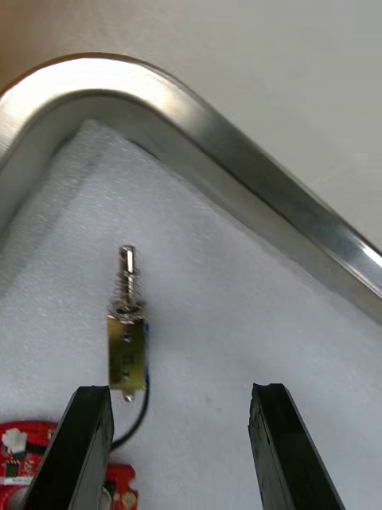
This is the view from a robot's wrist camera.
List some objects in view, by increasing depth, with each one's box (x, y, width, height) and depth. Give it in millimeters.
silver metal tray: [0, 54, 382, 270]; 85 mm
red circuit board: [0, 422, 138, 88]; 128 mm
white foam sheet: [0, 122, 382, 388]; 130 mm

